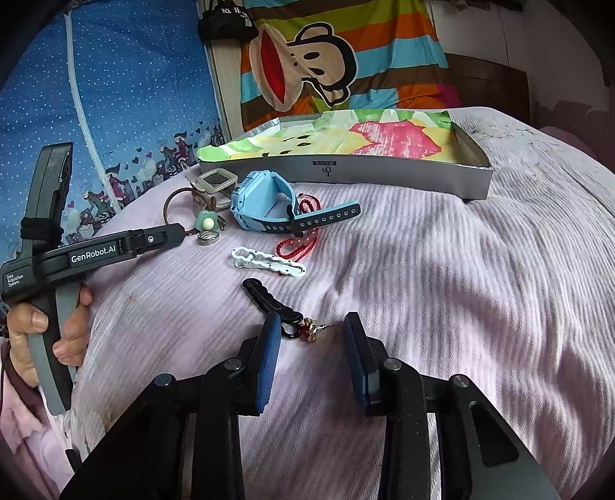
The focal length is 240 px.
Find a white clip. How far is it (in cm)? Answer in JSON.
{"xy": [272, 262], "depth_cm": 17.0}
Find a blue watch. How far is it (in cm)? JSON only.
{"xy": [255, 197], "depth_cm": 19.8}
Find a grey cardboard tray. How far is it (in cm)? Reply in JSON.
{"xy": [468, 181], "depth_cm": 16.7}
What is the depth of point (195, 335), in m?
0.122
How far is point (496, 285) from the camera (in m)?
0.097
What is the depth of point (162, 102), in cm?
70.1
